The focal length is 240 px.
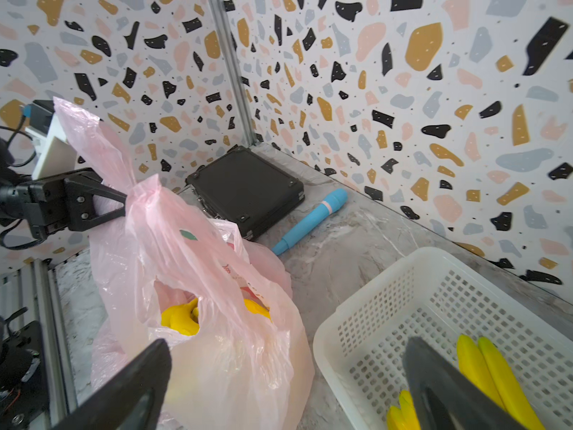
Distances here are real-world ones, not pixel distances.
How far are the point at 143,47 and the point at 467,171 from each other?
31.47 inches

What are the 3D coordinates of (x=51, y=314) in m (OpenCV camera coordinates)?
(-0.530, 0.208, 0.548)

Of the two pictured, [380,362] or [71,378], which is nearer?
[380,362]

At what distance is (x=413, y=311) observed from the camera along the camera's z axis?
425 mm

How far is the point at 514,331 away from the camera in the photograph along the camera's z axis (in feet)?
1.058

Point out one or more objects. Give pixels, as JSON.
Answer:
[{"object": "yellow banana", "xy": [180, 316]}]

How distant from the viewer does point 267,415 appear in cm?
26.7

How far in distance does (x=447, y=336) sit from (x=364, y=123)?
0.421 meters

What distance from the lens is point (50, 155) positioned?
286mm

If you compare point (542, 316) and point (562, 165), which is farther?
point (542, 316)

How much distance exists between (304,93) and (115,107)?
501 millimetres

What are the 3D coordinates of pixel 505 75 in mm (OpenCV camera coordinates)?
(313, -186, 339)

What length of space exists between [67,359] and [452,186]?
0.817 metres

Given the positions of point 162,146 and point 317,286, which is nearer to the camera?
point 317,286

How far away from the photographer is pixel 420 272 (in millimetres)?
398

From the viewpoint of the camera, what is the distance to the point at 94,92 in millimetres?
600

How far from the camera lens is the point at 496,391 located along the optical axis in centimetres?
31.0

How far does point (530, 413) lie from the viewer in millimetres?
293
